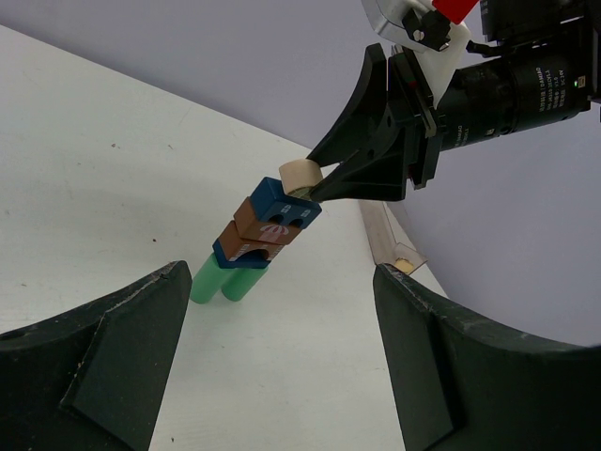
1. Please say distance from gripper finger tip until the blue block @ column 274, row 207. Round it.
~7 in
